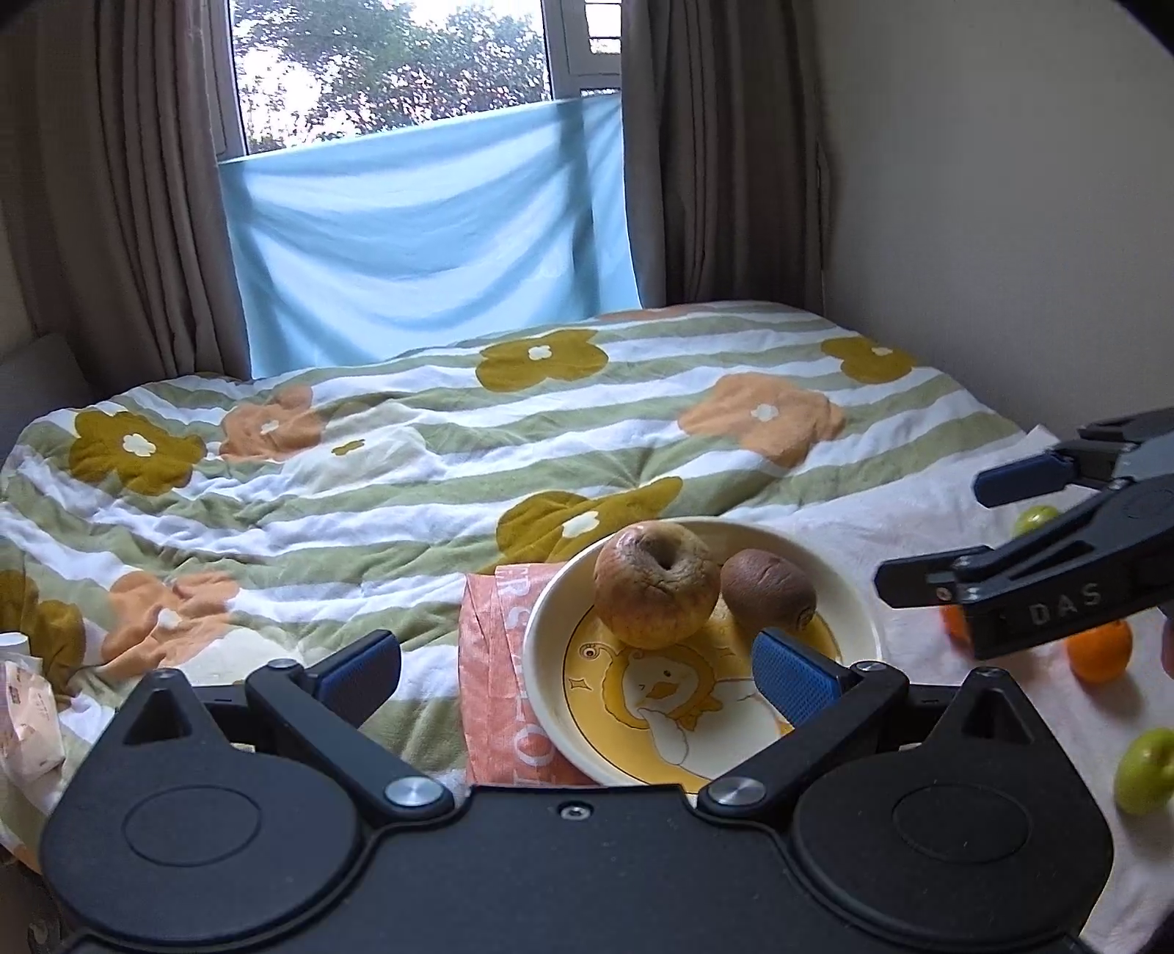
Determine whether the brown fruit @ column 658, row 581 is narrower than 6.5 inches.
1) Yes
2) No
1

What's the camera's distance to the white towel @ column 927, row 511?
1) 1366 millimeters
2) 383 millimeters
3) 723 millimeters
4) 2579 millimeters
2

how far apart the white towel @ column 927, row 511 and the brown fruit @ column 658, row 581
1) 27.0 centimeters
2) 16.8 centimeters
1

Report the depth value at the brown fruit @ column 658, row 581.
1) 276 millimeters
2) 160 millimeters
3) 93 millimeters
1

